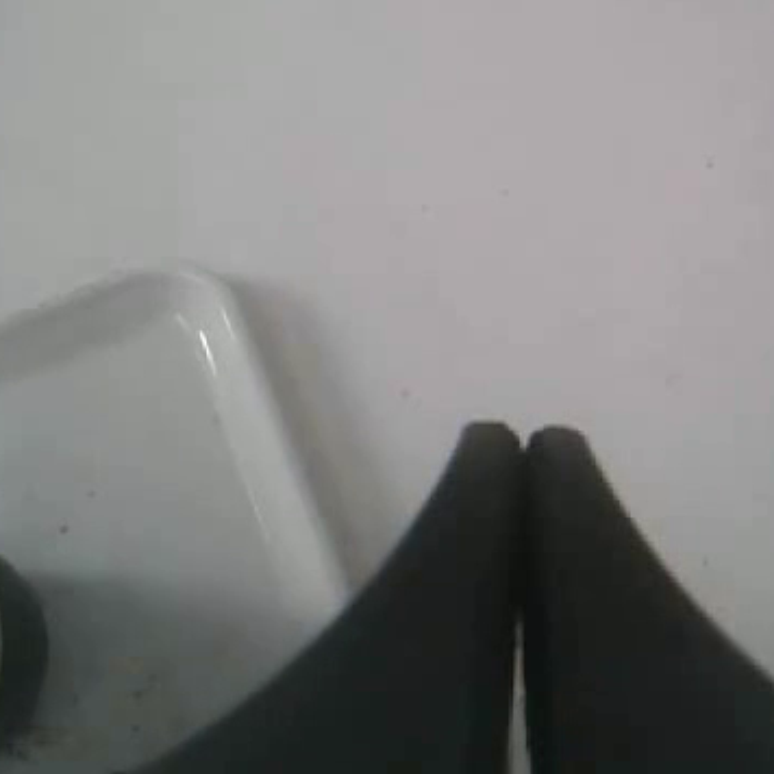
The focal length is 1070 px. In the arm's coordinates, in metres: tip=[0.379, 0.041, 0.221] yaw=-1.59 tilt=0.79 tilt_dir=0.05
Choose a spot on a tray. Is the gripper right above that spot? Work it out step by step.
Tray: at (94, 438)
Where the gripper would land: (551, 648)
Offset right in the picture ≈ -0.143 m
Offset up in the picture ≈ 0.059 m
Picture right, in the arm's axes = (cos(yaw), sin(yaw)) = (cos(-1.59), sin(-1.59)) = (-0.019, -1.000)
Picture up, in the arm's axes = (-sin(yaw), cos(yaw)) = (1.000, -0.019)
Move = offset right * picture right + offset up * picture up = -0.143 * (-0.019, -1.000) + 0.059 * (1.000, -0.019) = (0.062, 0.142) m
Target = tip + move = (0.379, 0.041) + (0.062, 0.142) = (0.441, 0.183) m
Distance to move = sqrt(0.062^2 + 0.142^2) = 0.155 m
Lined up (within 0.02 m)? 0.155 >= 0.02, so no
